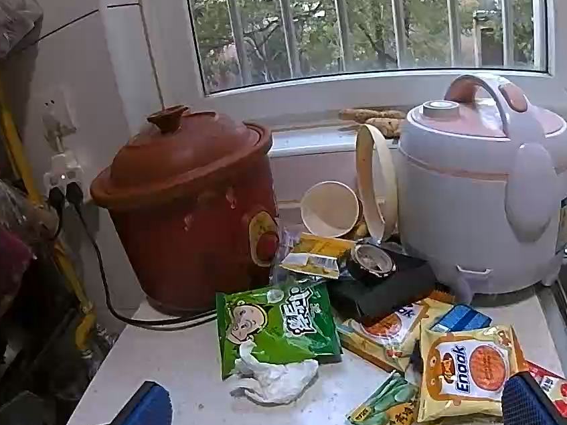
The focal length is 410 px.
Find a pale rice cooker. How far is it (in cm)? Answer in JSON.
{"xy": [483, 170], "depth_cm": 35.3}
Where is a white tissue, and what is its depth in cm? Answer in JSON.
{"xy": [267, 384], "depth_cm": 37.5}
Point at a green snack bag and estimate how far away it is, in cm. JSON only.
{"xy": [290, 324], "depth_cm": 42.2}
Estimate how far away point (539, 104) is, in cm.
59.5
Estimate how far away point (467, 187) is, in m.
0.37
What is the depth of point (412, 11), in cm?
63.4
